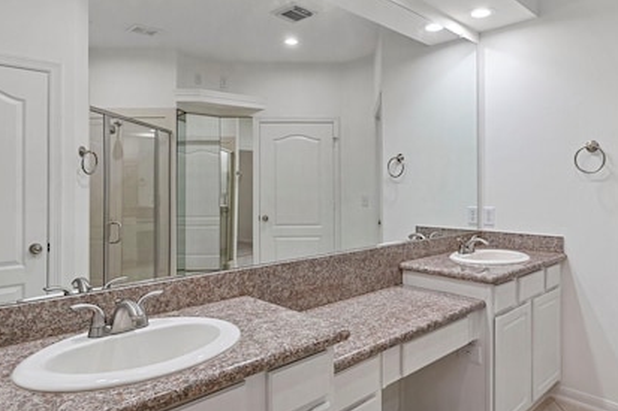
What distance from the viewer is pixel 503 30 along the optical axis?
9.04 ft

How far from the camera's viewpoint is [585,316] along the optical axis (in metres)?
2.44

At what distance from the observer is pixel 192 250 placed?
1694 millimetres

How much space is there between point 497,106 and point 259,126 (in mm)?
1679

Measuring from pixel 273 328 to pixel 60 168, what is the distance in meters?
0.77

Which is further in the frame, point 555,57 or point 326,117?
point 555,57

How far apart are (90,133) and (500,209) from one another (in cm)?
231

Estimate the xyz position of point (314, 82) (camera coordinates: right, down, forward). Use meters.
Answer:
(0.04, -0.54, 2.03)

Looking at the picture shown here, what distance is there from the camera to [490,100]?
282 cm

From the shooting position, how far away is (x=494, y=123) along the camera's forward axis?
9.19 feet

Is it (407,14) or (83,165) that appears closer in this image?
(83,165)

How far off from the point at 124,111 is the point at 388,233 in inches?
53.6

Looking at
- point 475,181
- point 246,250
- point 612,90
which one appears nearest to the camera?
point 246,250

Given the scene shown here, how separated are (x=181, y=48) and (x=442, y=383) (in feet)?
6.11

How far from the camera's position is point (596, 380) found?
2397 mm

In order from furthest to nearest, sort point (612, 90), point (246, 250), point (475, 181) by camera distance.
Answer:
point (475, 181), point (612, 90), point (246, 250)

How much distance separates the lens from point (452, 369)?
2.09m

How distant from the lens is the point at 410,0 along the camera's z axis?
2.35 m

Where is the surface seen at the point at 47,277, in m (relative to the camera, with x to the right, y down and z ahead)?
(-0.74, 0.21, 1.41)

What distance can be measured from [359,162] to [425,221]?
67 centimetres

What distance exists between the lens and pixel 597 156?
7.73ft

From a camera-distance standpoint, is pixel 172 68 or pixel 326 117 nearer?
pixel 172 68

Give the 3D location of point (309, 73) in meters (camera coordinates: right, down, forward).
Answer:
(0.01, -0.58, 2.01)
